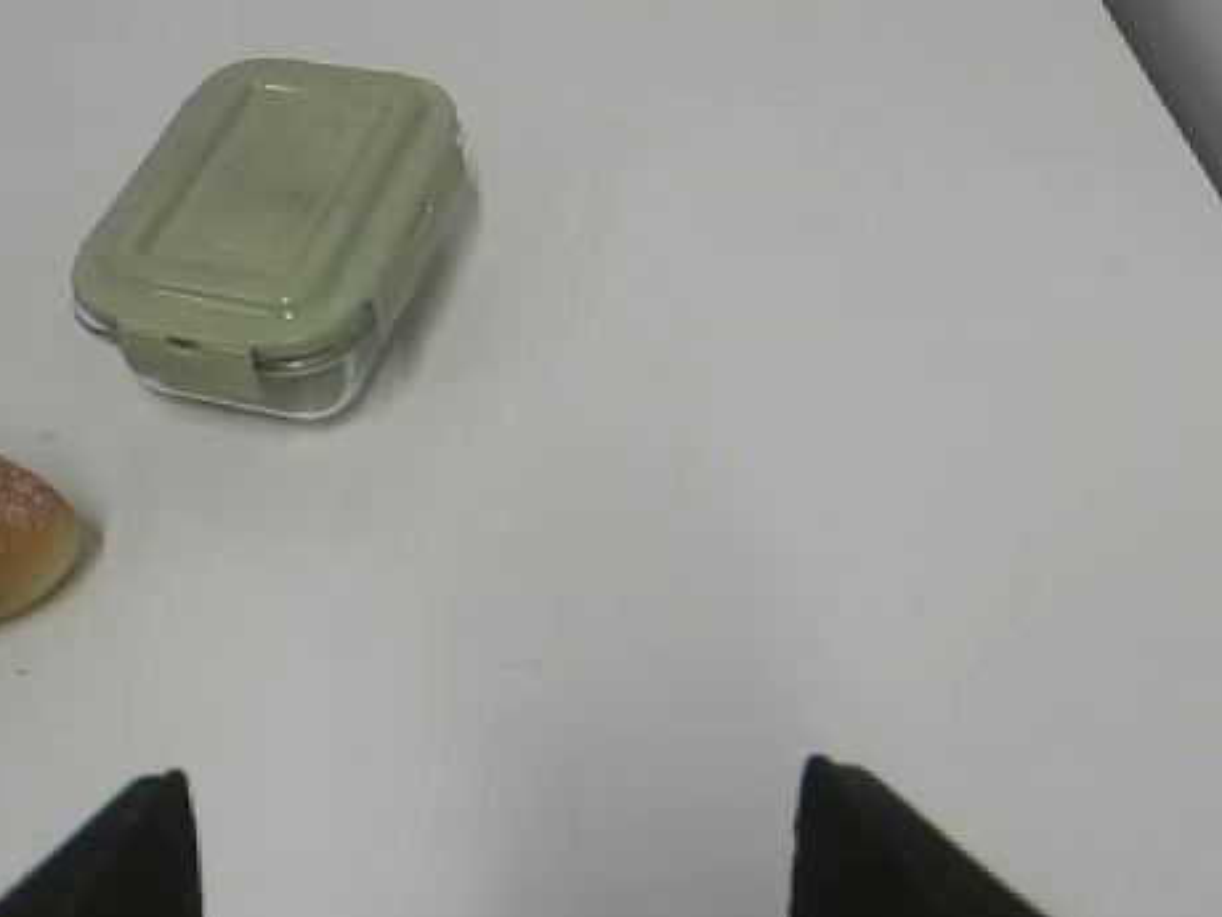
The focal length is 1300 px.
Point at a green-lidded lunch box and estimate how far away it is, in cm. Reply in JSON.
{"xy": [253, 264], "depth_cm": 41.4}
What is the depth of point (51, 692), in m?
0.40
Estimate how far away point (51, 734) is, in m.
0.39
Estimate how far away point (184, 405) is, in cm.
46.0
